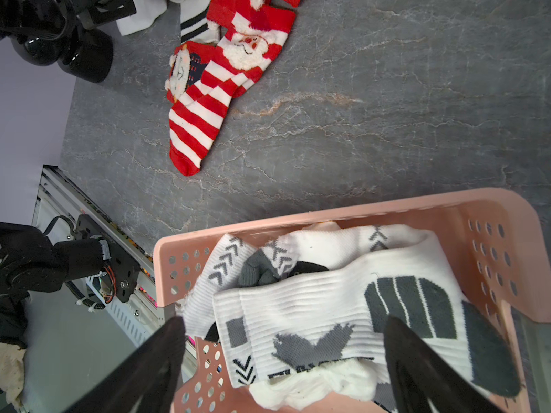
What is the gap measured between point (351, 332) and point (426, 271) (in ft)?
0.231

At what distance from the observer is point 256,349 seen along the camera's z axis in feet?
0.652

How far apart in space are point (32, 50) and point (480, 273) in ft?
2.066

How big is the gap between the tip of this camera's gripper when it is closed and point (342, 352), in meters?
0.105

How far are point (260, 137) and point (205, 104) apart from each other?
0.267ft

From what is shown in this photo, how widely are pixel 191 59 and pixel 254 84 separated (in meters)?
0.092

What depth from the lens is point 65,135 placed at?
1.712 feet

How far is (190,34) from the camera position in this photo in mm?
332

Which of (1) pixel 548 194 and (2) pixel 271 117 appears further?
(2) pixel 271 117

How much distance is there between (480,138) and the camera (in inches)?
7.28

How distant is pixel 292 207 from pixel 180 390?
0.211 metres

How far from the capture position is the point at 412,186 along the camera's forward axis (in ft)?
0.683

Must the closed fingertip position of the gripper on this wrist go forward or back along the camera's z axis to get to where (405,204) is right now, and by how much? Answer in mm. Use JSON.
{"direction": "forward", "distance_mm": 42}

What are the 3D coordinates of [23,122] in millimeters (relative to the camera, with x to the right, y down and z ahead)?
(-546, -172, 514)

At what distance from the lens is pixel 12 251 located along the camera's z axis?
0.319 m

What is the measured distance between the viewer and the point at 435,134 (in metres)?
0.199

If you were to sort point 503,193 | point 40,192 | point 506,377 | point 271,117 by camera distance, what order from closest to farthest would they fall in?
point 503,193, point 506,377, point 271,117, point 40,192

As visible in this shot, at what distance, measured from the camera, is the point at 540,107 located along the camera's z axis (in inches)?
6.62

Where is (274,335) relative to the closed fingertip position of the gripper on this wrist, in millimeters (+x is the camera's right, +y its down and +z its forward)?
(-3, 52, 101)

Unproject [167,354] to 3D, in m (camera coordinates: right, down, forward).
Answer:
(-0.039, 0.050, 0.087)

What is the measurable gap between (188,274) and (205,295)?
0.077 meters

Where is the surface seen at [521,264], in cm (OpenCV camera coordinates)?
(12.6, 2.8, 11.6)

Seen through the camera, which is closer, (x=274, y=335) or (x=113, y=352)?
(x=274, y=335)

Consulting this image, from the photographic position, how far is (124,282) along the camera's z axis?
397 millimetres

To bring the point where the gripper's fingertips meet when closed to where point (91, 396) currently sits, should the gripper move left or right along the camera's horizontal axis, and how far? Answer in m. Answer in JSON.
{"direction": "left", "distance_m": 0.051}

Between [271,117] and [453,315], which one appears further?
[271,117]

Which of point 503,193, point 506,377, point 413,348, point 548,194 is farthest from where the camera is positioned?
point 548,194
